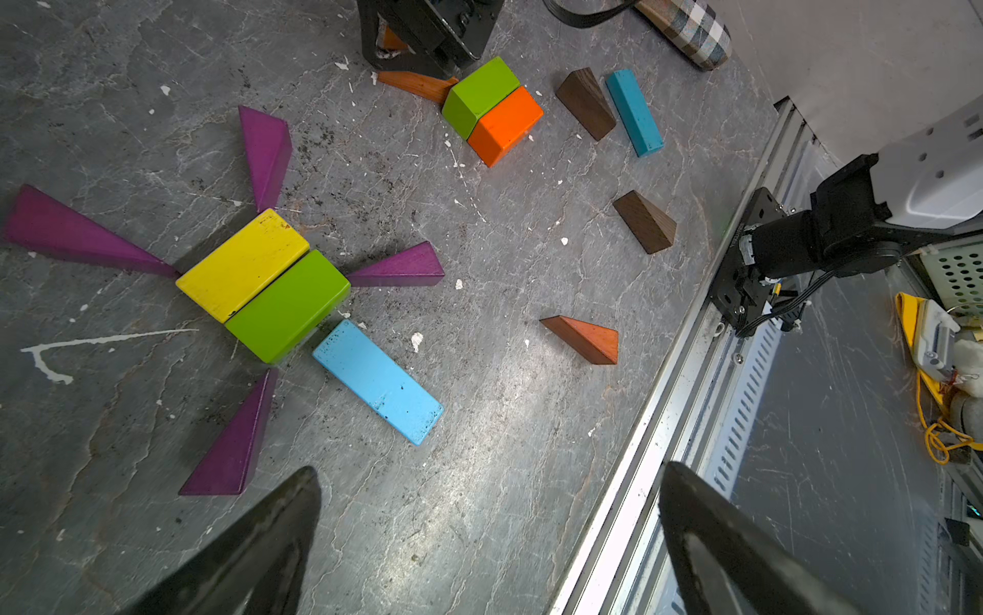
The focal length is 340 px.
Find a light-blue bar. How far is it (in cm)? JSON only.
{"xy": [377, 380], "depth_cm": 21.7}
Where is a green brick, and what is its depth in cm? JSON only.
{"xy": [478, 96], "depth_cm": 27.1}
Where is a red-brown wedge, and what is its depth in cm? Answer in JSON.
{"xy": [582, 338], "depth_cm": 27.4}
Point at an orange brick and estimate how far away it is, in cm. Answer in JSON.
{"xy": [506, 124], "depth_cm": 27.7}
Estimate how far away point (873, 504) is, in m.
0.426
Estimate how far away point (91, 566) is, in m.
0.165
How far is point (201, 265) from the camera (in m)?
0.180
